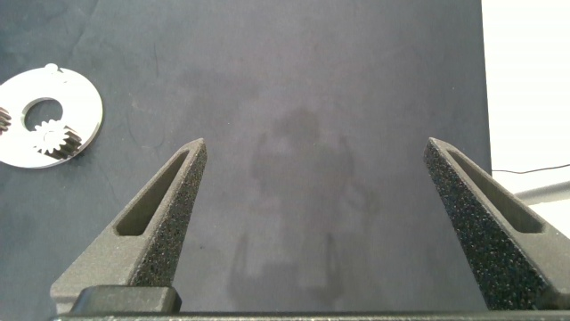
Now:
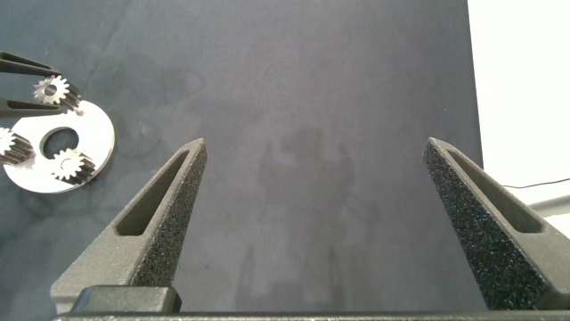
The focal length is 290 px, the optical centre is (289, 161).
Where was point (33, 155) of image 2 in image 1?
[12, 127]
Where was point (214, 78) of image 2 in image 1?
[209, 48]
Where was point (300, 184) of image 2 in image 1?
[300, 162]
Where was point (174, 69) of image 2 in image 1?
[166, 39]
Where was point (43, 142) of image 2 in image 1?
[24, 112]
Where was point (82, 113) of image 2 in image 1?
[67, 83]
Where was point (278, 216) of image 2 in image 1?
[276, 195]
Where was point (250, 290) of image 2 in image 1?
[246, 271]
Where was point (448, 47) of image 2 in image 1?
[458, 22]
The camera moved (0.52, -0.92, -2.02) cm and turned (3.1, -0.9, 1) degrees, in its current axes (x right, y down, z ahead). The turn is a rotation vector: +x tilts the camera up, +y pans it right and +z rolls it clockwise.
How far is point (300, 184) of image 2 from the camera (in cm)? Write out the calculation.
In image 1: (300, 162)
Lens distortion: small
With the camera's turn undone = (300, 162) rotated by (-3.1, 0.9, -1) degrees = (305, 177)
Parallax in y = 177 - 184 = -7 px, too small to triangulate
Depth by eye: about 39.5 cm
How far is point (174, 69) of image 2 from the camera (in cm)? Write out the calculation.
In image 1: (166, 39)
Lens distortion: small
With the camera's turn undone = (166, 39) rotated by (-3.1, 0.9, -1) degrees = (172, 60)
Parallax in y = 60 - 69 = -9 px, too small to triangulate
Depth by eye: about 44.6 cm
